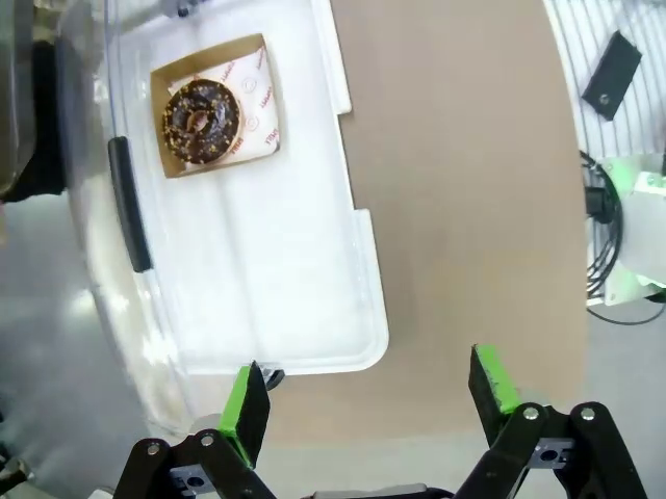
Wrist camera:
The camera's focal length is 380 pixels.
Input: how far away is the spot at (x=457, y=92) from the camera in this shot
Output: Approx. 13.9 inches
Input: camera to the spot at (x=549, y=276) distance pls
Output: Approx. 15.1 inches
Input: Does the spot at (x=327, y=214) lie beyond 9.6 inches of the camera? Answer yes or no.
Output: Yes
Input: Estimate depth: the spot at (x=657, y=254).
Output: Approx. 14.7 inches
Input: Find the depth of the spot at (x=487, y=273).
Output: Approx. 15.5 inches
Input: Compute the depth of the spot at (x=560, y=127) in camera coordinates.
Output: Approx. 13.5 inches
